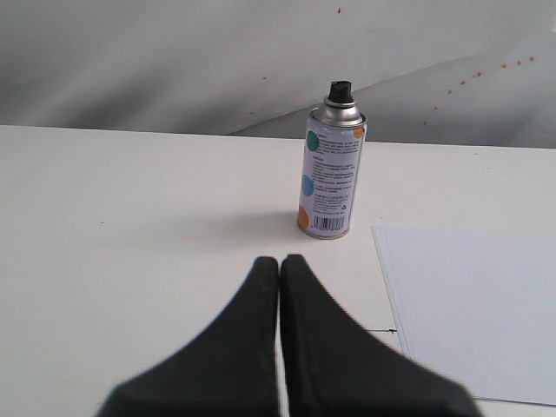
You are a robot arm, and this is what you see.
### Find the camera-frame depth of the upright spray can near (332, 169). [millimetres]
The upright spray can near (332, 169) sits about 385 mm away.

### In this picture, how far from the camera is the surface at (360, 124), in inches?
The surface at (360, 124) sits about 15.0 in away.

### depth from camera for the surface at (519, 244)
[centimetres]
47.1 cm.

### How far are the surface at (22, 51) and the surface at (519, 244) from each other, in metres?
It comes to 0.776 m.

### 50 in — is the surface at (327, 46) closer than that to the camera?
Yep.

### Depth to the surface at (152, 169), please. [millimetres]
It's about 578 mm away.

